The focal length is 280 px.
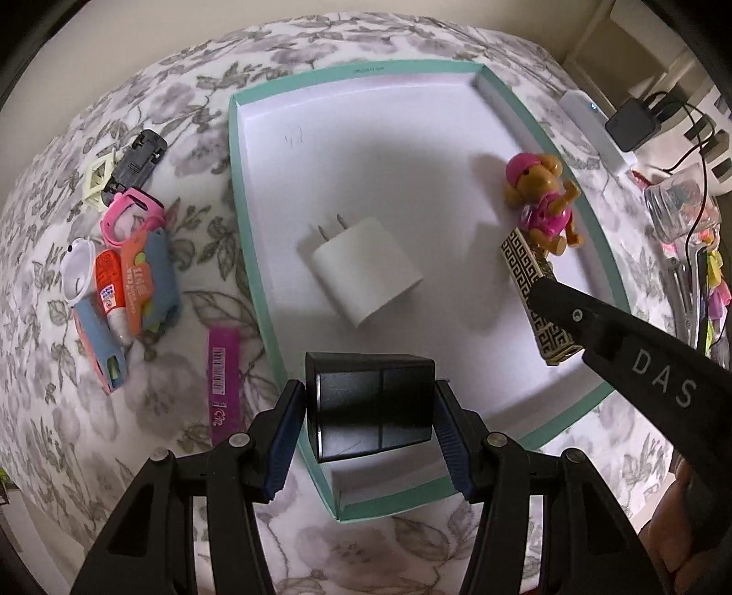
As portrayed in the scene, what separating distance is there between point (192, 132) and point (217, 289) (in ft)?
0.511

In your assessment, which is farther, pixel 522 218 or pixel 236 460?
pixel 522 218

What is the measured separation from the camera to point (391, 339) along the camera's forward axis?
15.0 cm

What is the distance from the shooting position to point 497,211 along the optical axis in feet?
0.544

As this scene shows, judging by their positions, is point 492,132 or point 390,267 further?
point 492,132

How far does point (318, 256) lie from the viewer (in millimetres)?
130

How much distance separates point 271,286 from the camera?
15.2 centimetres

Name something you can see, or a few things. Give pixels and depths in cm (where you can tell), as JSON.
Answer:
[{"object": "teal-rimmed white tray", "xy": [238, 151], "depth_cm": 14.7}, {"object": "black cube adapter", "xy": [371, 403], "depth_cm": 9.9}, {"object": "magenta strip", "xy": [223, 380], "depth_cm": 13.6}, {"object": "pink strap", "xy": [128, 215]}, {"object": "black clip", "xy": [137, 160]}, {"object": "white plug adapter", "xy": [366, 270], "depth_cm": 12.9}]

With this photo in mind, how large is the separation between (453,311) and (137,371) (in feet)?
0.683

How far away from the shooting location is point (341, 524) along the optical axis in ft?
0.436

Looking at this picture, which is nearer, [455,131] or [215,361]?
[215,361]

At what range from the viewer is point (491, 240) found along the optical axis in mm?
162

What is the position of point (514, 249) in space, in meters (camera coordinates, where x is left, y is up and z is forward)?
(-0.088, 0.038, 0.146)

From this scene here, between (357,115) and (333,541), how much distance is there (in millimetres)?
293

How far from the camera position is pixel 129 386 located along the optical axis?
140mm

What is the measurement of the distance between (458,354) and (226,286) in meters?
0.141

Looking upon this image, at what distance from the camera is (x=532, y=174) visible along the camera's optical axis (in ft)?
0.447

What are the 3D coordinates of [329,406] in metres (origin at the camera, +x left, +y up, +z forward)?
(0.013, -0.032, 0.095)
